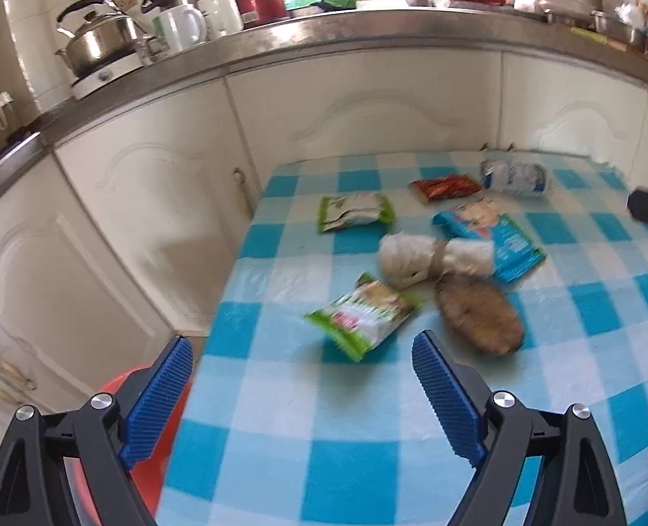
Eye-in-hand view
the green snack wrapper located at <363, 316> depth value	0.207 m.
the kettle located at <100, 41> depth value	0.437 m.
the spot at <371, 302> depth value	0.218 m.
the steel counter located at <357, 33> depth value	0.297 m.
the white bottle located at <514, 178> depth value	0.298 m.
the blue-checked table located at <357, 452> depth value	0.162 m.
